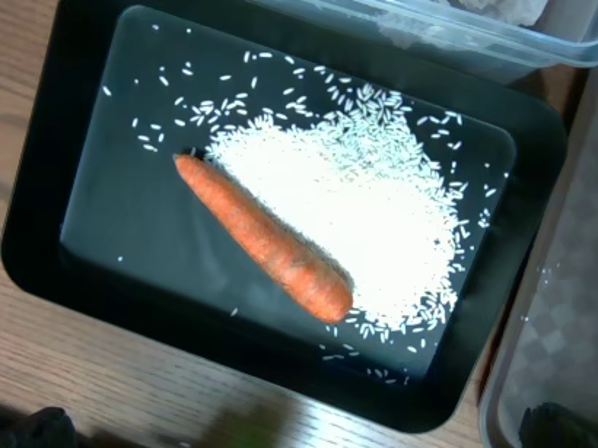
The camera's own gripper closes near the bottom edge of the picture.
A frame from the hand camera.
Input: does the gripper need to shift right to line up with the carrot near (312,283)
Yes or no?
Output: Yes.
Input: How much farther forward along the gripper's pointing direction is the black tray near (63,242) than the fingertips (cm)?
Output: 20.8
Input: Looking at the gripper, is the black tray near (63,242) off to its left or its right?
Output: left
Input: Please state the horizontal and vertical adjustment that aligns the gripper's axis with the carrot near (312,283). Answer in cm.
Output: right: 1.1, down: 5.5
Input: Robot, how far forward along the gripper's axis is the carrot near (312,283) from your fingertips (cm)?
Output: 16.4
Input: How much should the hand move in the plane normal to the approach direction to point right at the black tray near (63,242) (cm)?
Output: left: 14.9, down: 4.9
